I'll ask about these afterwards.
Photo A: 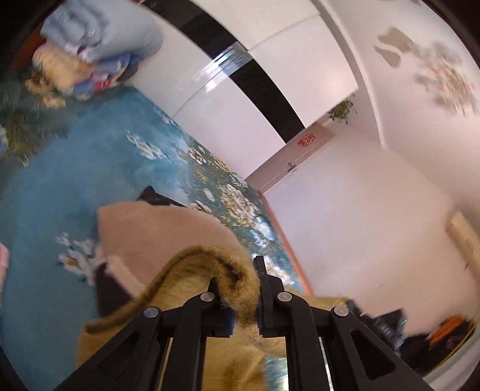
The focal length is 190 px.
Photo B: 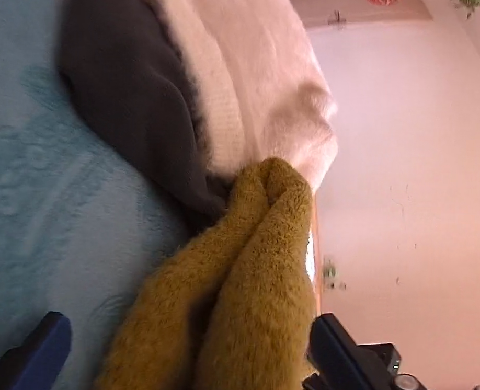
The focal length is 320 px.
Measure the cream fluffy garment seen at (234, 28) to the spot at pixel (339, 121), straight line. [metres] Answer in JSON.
{"value_m": 2.32}
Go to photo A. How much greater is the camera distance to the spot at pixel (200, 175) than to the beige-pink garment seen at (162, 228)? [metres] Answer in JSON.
{"value_m": 0.50}
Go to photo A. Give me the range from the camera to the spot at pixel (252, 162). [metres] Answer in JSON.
{"value_m": 1.95}
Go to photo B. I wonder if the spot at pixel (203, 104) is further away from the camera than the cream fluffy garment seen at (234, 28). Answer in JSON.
{"value": false}
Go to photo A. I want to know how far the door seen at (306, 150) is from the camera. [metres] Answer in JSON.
{"value_m": 2.97}
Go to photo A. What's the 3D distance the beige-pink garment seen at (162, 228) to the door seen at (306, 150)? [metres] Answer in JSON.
{"value_m": 3.08}
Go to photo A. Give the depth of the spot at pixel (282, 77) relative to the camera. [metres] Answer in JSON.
{"value_m": 1.39}
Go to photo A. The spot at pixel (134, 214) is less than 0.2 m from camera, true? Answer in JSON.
{"value": false}
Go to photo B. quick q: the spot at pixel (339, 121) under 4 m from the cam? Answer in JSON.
{"value": true}
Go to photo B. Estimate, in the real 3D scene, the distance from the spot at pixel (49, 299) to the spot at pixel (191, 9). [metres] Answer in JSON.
{"value_m": 0.18}
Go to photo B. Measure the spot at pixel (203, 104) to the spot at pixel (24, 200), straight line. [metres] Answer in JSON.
{"value_m": 0.12}
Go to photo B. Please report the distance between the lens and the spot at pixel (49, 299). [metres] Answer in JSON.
{"value_m": 0.10}
